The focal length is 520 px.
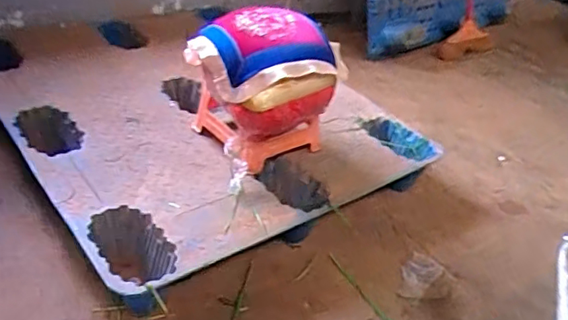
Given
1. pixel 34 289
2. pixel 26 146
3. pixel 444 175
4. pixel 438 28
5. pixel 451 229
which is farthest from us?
pixel 438 28

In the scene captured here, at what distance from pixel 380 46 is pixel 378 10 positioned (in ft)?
0.470

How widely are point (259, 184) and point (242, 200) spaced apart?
8.0 centimetres

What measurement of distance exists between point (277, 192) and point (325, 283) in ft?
0.797

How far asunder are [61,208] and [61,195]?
3.2cm

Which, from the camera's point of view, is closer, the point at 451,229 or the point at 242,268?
the point at 242,268

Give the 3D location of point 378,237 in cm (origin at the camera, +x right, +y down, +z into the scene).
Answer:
(23.7, 19.4, 129.1)

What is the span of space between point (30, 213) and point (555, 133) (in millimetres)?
1676

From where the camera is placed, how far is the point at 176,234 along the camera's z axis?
3.457 feet

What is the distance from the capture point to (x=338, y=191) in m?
1.356

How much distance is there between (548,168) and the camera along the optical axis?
1667 mm

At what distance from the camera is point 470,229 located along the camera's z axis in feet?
4.563

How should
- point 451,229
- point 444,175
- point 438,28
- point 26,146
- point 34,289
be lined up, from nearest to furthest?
point 34,289
point 26,146
point 451,229
point 444,175
point 438,28

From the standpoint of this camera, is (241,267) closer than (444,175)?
Yes

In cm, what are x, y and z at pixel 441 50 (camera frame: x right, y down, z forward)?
(68.3, -47.4, 226.0)

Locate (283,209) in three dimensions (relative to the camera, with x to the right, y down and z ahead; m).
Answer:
(-0.002, 0.115, 1.192)

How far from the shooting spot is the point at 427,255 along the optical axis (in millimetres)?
1284

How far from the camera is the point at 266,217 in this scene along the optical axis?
113.3 cm

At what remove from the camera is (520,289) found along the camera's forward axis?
129.5 centimetres

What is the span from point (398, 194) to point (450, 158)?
332 mm

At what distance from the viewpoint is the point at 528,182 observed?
5.175ft

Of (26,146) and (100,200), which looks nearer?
(100,200)

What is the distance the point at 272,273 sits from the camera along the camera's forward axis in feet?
3.861
